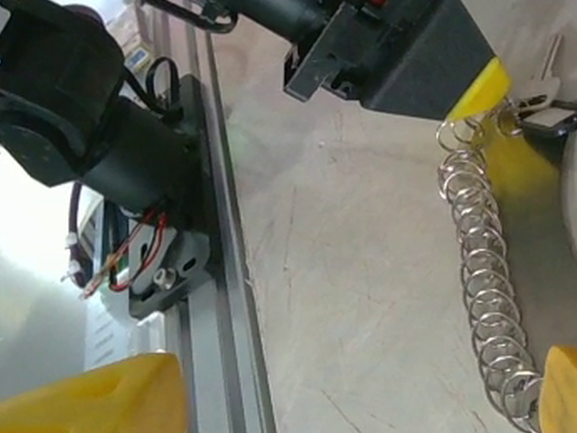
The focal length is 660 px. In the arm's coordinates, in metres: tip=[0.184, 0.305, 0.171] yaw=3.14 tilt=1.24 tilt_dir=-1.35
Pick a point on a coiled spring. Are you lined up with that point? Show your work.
Coiled spring: at (512, 378)
Going straight down, the gripper lands: below the picture
Offset right in the picture ≈ -0.035 m
Offset up in the picture ≈ 0.059 m
Picture right, in the arm's axes = (cos(yaw), sin(yaw)) = (cos(3.14), sin(3.14)) = (-1.000, 0.002)
Picture up, in the arm's axes = (-sin(yaw), cos(yaw)) = (-0.002, -1.000)
Move = offset right × picture right + offset up × picture up = -0.035 × (-1.000, 0.002) + 0.059 × (-0.002, -1.000) = (0.035, -0.059) m
Goal = tip + move = (0.184, 0.305) + (0.035, -0.059) = (0.219, 0.246) m
Length of the move = √(0.035² + (-0.059)²) = 0.069 m
Lined up (within 0.02 m)? 0.069 ≥ 0.02, so no
